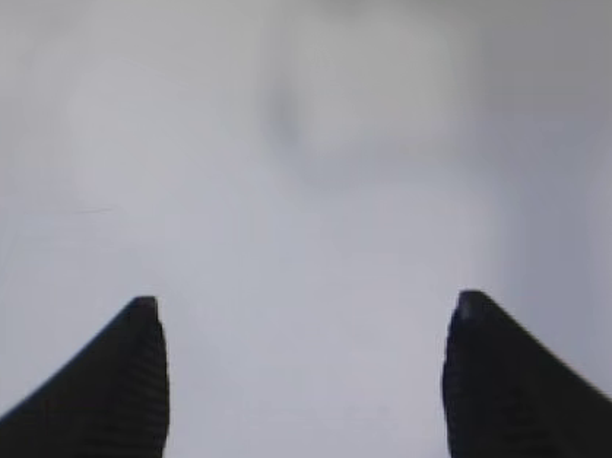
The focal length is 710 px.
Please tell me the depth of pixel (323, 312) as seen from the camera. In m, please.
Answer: around 0.354 m
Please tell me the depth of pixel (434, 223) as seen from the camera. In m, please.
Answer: around 0.338 m
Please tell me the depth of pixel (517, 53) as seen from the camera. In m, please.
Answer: around 0.320 m
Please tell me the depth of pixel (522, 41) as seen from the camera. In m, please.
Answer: around 0.319 m
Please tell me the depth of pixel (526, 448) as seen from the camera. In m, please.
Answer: around 0.088 m
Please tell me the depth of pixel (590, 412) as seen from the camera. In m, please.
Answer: around 0.085 m
